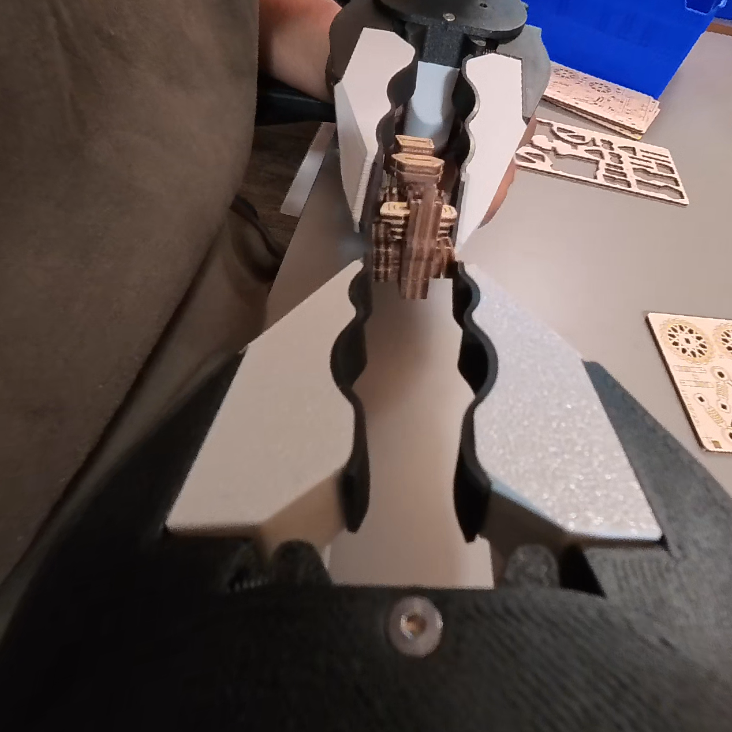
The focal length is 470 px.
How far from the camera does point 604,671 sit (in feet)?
0.160

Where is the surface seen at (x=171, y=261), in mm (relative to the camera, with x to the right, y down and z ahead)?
(-75, -44, 190)

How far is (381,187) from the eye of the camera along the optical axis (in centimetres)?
15.8

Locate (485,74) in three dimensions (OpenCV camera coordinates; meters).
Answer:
(0.050, -0.122, 0.174)

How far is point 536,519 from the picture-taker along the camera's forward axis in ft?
0.218

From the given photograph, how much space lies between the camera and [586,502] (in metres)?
0.067

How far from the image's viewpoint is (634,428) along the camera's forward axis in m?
0.076

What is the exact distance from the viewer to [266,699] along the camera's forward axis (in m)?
0.051

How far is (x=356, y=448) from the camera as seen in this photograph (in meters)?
0.078

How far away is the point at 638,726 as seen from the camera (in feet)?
0.149

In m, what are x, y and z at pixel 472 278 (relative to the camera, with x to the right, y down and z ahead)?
(0.028, -0.024, 0.116)

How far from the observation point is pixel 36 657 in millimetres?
60

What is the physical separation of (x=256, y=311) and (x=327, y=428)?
0.619 ft
